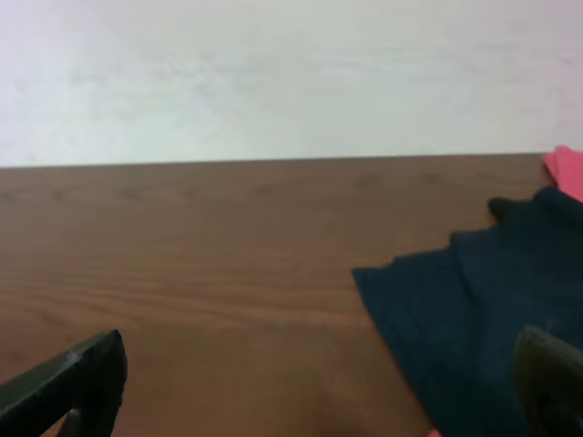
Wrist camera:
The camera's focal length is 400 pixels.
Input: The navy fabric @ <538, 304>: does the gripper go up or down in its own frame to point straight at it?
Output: down
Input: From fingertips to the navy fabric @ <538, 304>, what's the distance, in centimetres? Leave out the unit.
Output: 28.8
